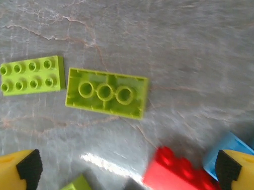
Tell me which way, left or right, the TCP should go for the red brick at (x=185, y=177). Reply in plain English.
In this image, the red brick at (x=185, y=177) sits on the gripper's right.

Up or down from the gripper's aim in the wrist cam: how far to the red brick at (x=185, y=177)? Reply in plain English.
The up/down move of the end effector in its own frame that lines it up with the red brick at (x=185, y=177) is 4.4 cm down.

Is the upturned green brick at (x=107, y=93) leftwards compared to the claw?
Yes

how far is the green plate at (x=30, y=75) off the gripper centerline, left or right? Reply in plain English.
The left/right gap between the gripper fingers and the green plate at (x=30, y=75) measures 9.1 cm left.

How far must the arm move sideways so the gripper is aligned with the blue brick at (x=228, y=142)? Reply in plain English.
Seen from the wrist camera, the blue brick at (x=228, y=142) is offset from the fingertips by 7.0 cm right.

